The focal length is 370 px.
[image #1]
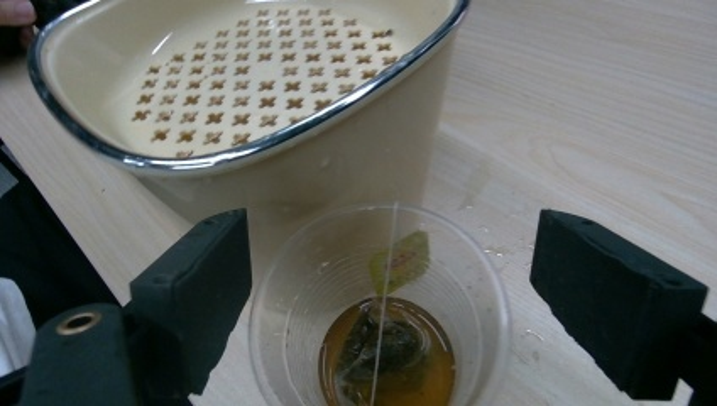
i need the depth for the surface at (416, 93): Somewhere near 0.120 m.
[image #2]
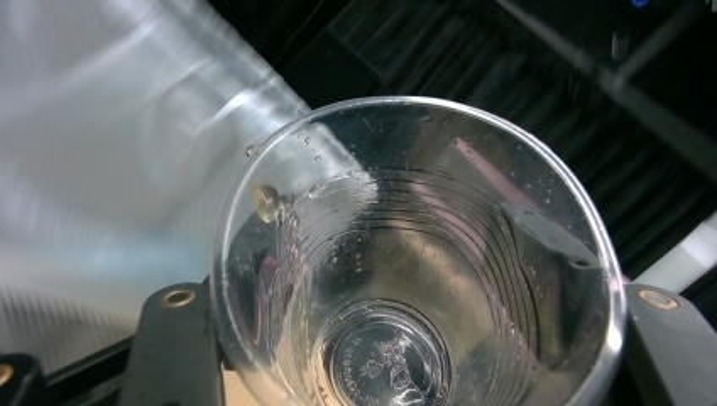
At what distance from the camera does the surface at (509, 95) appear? Depth: 2.048 m.
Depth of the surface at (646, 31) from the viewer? Depth: 1.898 m.
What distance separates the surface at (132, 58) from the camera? 0.287 m, roughly.
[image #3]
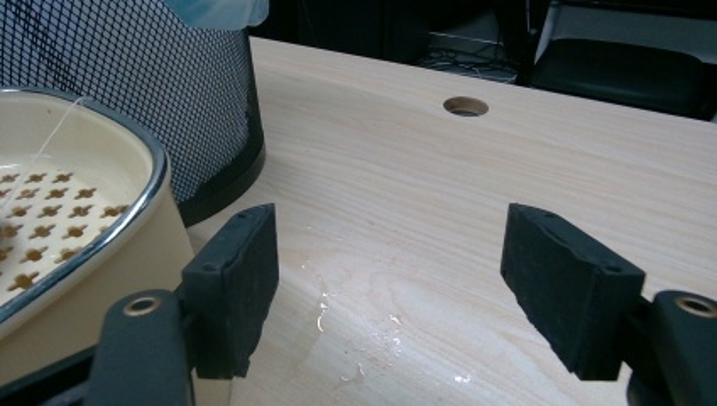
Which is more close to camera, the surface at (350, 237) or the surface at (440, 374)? It's the surface at (440, 374).
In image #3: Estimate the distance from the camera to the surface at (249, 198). It's 0.301 m away.
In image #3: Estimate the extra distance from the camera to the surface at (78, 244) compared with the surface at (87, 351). 0.062 m.
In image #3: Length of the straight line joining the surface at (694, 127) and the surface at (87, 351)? 0.514 m or so.
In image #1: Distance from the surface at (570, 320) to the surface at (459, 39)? I get 0.327 m.
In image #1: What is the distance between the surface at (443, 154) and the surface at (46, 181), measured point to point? ~0.305 m
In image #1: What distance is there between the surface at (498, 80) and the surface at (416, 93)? Estimated: 0.221 m.
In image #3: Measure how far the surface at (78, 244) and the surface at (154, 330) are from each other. It comes to 0.089 m.
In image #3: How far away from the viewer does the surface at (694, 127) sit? It's roughly 0.377 m from the lens.
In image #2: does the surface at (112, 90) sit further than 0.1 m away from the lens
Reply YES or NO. YES
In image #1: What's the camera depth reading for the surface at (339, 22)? 0.178 m.
